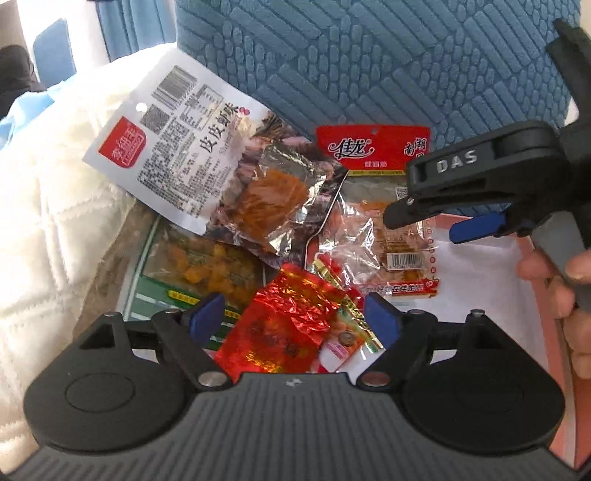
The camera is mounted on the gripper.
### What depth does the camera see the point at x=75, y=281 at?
Approx. 11.0 cm.

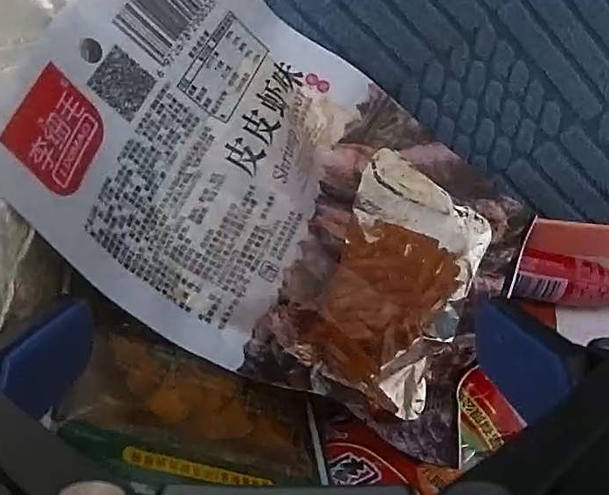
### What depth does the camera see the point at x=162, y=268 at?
Approx. 18.2 cm.

